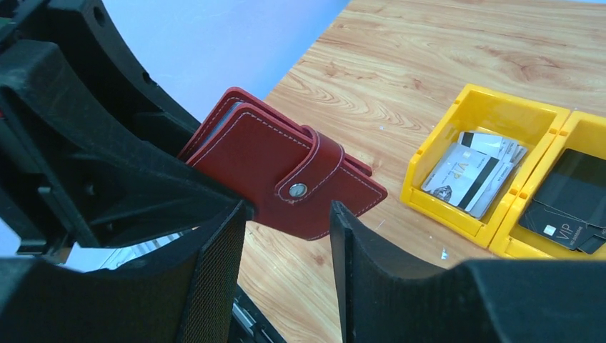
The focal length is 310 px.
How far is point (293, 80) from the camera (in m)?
0.686
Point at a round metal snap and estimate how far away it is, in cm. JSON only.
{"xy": [297, 191], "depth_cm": 15.9}
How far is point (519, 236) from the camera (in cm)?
36.1
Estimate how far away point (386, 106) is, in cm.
55.0
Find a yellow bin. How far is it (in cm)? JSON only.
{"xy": [493, 112], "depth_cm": 41.3}
